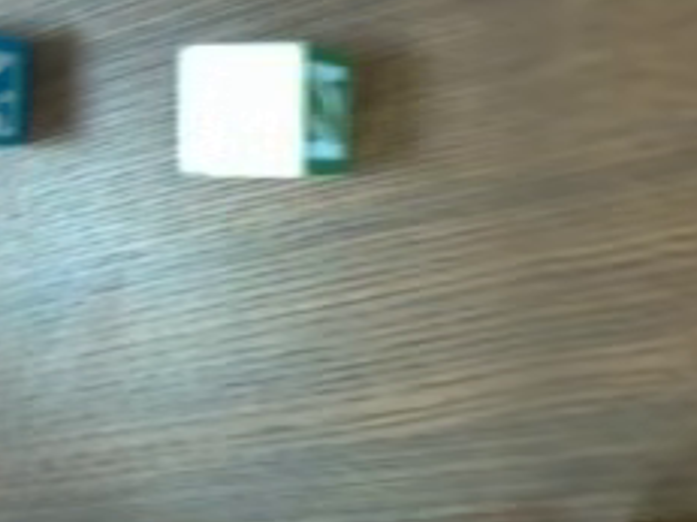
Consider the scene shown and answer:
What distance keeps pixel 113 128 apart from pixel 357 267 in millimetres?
79

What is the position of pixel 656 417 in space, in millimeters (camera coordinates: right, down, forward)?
(72, 37, 225)

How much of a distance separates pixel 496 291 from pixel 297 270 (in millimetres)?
52

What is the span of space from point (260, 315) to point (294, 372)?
1.7cm

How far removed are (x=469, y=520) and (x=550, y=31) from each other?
0.397 ft

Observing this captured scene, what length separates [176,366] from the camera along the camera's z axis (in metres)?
0.268

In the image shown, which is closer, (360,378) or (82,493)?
(360,378)

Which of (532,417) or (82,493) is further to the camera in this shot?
(82,493)

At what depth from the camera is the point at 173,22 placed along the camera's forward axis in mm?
261

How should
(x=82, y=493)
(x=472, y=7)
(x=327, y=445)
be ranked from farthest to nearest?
(x=82, y=493) > (x=327, y=445) > (x=472, y=7)

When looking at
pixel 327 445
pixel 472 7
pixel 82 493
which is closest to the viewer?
pixel 472 7

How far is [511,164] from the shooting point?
23.3 cm

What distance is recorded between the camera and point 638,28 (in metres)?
0.220

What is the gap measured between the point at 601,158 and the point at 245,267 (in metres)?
0.095

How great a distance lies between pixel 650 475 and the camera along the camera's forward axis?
8.93 inches

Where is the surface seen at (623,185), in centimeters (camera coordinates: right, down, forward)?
(6.4, -1.8, 22.4)

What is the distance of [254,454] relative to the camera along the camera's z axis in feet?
0.860

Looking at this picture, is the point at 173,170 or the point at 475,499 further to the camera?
the point at 173,170

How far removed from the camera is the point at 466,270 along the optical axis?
0.239 meters

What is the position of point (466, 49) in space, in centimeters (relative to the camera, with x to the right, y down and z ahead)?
(2.9, -5.1, 23.4)

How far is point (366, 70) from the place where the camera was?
0.799 feet

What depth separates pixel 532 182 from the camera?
0.760ft

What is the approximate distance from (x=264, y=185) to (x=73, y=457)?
0.320 ft
